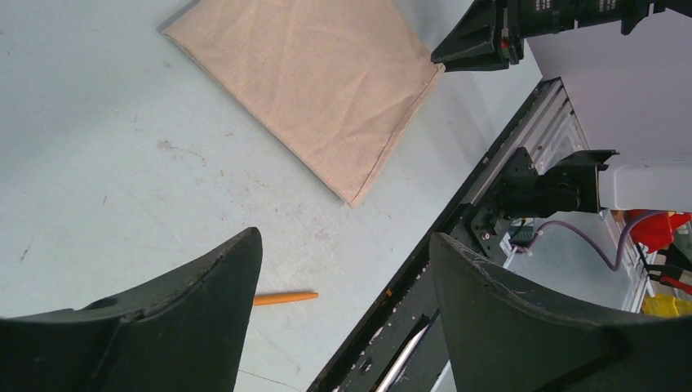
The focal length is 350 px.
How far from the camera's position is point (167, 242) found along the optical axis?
29.6 cm

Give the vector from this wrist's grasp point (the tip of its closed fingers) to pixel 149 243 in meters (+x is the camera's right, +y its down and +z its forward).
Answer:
(-0.162, 0.021, 0.139)

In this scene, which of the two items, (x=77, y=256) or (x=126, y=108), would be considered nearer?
(x=77, y=256)

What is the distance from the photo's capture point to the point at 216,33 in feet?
1.076

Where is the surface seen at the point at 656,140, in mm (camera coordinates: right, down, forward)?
(579, -108, 652)

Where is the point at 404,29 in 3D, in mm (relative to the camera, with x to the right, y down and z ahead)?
(75, -221, 461)

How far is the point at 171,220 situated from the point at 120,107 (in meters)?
0.100

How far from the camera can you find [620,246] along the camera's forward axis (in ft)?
2.560

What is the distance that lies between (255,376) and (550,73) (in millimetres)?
739

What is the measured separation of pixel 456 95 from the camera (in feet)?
1.693

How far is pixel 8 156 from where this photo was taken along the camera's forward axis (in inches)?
9.64

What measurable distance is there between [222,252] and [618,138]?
2.729 feet

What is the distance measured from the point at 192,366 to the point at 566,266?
73.1 cm

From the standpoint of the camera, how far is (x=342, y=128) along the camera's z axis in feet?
1.297

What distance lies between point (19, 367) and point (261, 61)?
0.342m

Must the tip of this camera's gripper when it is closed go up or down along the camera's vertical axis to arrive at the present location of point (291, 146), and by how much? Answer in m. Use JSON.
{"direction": "up", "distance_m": 0.070}

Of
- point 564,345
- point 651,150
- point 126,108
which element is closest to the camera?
point 564,345

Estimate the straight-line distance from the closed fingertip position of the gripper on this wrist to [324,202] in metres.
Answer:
0.235

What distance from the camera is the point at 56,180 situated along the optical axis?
0.258 meters

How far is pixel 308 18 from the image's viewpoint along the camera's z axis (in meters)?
0.379

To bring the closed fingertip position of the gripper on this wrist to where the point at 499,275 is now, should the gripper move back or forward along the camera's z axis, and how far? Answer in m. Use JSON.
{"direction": "back", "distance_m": 0.053}

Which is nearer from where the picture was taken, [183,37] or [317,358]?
[183,37]

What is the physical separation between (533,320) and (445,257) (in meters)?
0.060

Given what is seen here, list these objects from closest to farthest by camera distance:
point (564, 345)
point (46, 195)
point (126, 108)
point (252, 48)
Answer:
point (564, 345)
point (46, 195)
point (126, 108)
point (252, 48)

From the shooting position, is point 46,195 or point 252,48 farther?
point 252,48

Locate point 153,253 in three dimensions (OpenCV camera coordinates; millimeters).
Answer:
(-161, 47, 289)

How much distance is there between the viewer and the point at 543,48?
672mm
